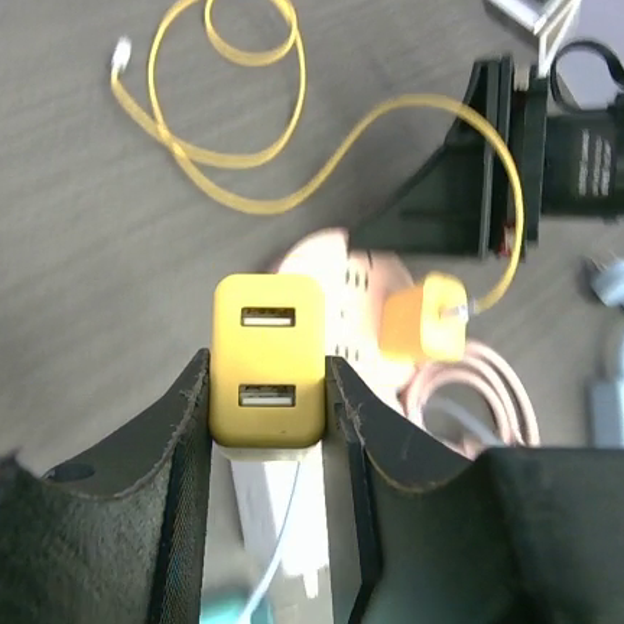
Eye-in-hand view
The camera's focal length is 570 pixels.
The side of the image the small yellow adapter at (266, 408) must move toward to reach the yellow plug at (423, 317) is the right.
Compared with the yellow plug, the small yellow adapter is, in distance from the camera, closer.
